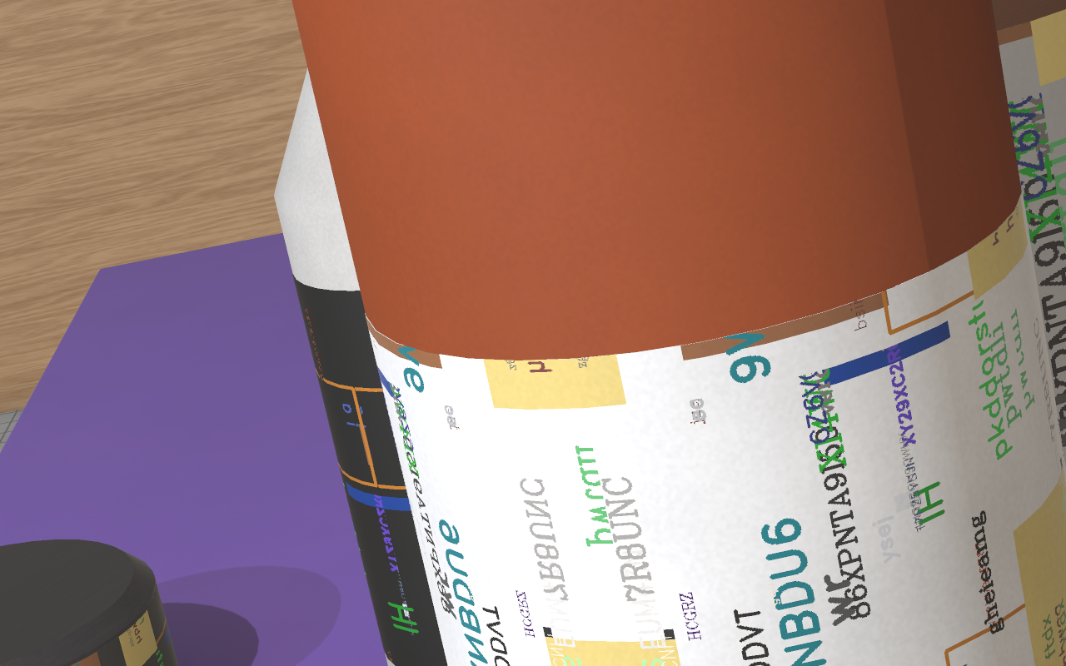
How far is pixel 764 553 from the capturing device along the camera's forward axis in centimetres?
33.3

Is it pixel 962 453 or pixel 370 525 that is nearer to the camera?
pixel 962 453

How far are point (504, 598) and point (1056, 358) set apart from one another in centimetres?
14.5

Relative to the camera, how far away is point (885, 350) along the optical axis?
331 mm

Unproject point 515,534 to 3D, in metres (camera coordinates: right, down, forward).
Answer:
(-0.002, 0.025, 0.344)

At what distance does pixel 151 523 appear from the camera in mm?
766

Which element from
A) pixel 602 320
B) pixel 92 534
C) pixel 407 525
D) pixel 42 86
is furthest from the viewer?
pixel 42 86

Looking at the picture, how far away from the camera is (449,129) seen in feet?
1.068

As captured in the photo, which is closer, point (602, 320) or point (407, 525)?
point (602, 320)

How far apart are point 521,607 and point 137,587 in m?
0.295

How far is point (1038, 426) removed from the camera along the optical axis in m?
0.354

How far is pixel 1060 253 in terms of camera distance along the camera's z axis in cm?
45.5

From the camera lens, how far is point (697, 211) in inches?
12.61

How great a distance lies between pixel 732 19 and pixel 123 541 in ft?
1.548

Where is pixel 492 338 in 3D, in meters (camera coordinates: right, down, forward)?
(-0.005, 0.001, 0.334)

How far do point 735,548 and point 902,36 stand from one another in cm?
6.4

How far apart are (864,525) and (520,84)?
2.69 inches

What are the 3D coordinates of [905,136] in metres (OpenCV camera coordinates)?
(0.044, -0.023, 0.327)

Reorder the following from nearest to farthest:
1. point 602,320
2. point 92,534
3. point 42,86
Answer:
1. point 602,320
2. point 92,534
3. point 42,86

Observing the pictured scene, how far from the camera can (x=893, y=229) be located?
1.078ft

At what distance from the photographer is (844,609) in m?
0.337

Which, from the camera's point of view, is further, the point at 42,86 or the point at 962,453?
the point at 42,86

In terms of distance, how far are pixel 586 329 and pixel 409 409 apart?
35 millimetres
